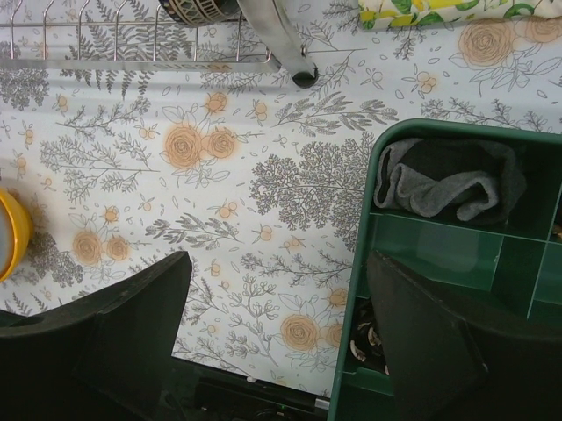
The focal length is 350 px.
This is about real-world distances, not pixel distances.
The distance separating the spot at column 172, row 259 and the spot at column 174, row 183 is roughly 242 mm.
Measured from the camera, the farther of the spot at column 515, row 211 and the spot at column 389, row 330 is the spot at column 515, row 211.
Of the spot at column 174, row 183 and the spot at column 172, row 259, the one nearer the lens is the spot at column 172, row 259.
In camera coordinates, the spot at column 409, row 342 has a depth of 99 mm.
In camera coordinates, the spot at column 456, row 315 has a depth of 78 mm.
The distance from the camera to the spot at column 473, row 325 is 70 mm.
